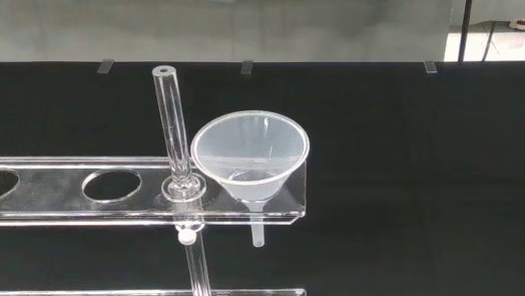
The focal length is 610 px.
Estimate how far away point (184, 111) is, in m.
0.919
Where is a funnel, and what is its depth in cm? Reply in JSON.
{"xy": [248, 156], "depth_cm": 50.3}
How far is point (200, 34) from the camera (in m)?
1.369
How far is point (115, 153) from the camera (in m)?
0.838
